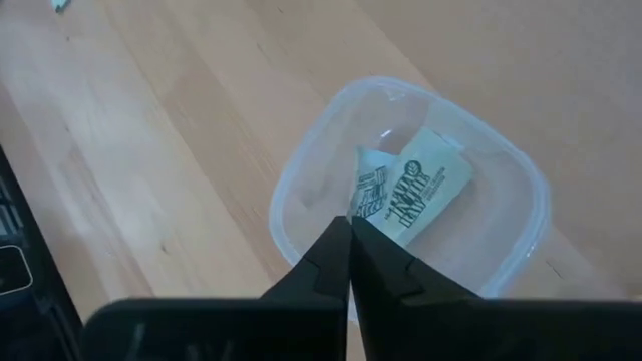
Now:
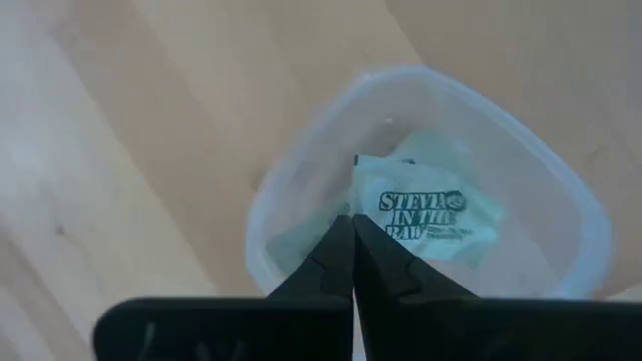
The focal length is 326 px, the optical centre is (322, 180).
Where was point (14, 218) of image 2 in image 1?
[136, 235]
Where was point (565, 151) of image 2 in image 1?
[576, 143]
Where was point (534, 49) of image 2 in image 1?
[528, 57]
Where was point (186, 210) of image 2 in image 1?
[252, 221]
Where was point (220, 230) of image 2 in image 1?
[278, 236]
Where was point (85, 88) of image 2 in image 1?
[184, 135]
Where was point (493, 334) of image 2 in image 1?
on the gripper
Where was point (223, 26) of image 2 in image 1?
[276, 78]
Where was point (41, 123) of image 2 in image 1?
[156, 164]
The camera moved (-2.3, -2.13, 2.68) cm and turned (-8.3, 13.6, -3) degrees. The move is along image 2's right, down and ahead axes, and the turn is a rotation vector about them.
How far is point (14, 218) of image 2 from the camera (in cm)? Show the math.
Match in image 1: (136, 235)
Lens distortion: small
Corrected for the turn = (136, 235) rotated by (8.3, -13.6, 3) degrees = (16, 179)
Disparity in y = 179 − 218 = -39 px
Pixels from centre = 179 − 180 = -1 px
Depth = (focal length × move down − pixels from centre × move ahead) ÷ disparity = (326 × (-2.13) − (-1) × 2.68) ÷ (-39) = (-694.38 − (-2.68)) ÷ (-39) = -691.7 ÷ (-39) = 17.7 cm
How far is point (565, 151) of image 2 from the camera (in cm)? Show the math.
Match in image 1: (576, 143)
Lens distortion: small
Corrected for the turn = (576, 143) rotated by (8.3, -13.6, 3) degrees = (476, 112)
Disparity in x = 476 − 565 = -89 px
Pixels from centre = 476 − 322 = 154 px
Depth = (focal length × move right − pixels from centre × move ahead) ÷ disparity = (326 × (-2.3) − 154 × 2.68) ÷ (-89) = (-749.8 − 412.72) ÷ (-89) = -1162.52 ÷ (-89) = 13.1 cm
